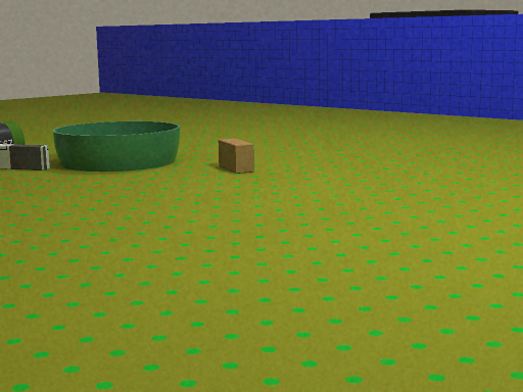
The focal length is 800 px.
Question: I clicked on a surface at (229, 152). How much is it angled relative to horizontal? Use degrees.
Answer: 90

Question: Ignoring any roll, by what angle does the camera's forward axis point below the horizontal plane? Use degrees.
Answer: 11

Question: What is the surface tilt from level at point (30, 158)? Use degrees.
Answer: 90

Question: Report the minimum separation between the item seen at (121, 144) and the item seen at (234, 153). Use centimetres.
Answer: 5.3

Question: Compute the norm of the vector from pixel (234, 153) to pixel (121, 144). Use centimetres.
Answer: 12.0

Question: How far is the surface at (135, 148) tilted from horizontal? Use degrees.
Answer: 83

